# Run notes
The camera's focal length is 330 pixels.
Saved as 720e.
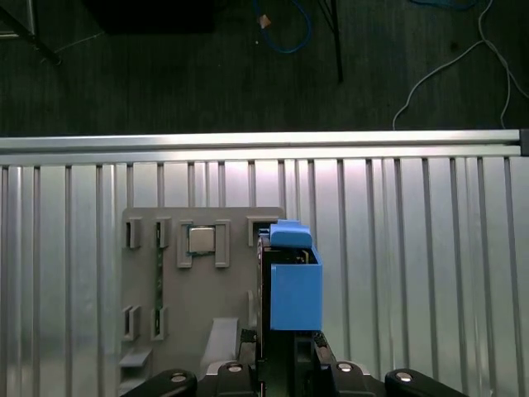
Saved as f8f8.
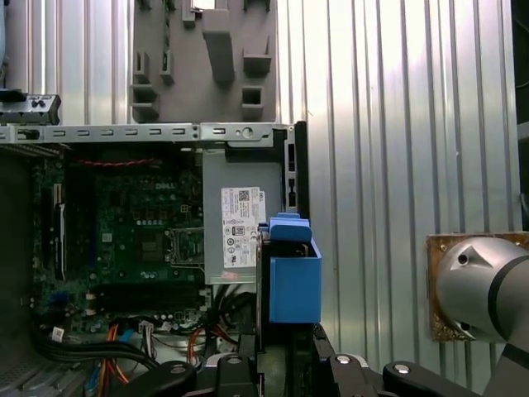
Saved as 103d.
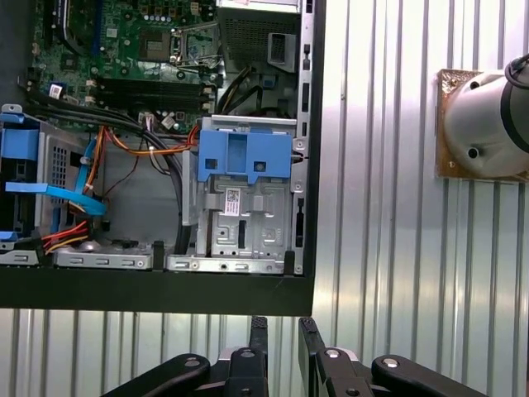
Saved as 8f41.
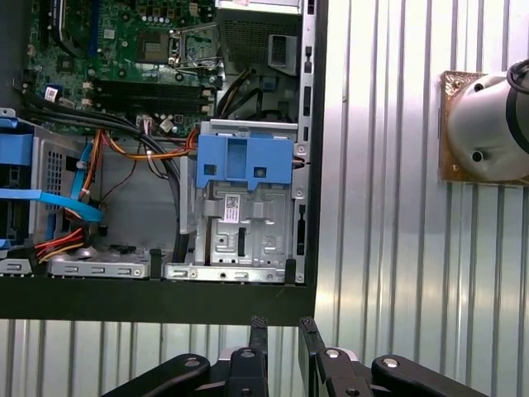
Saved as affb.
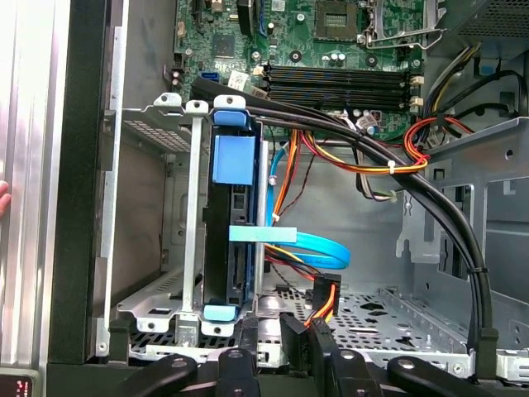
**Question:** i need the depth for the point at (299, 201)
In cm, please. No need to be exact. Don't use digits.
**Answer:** Thirty-three centimetres.

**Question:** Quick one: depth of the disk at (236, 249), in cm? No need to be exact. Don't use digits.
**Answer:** Eighteen centimetres.

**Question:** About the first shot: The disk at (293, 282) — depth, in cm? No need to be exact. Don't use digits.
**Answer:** Twelve centimetres.

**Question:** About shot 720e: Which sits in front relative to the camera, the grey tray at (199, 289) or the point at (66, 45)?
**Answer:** The grey tray at (199, 289).

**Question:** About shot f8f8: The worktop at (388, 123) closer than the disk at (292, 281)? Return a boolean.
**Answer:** False

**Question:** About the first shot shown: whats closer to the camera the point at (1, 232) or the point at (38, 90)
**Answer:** The point at (1, 232).

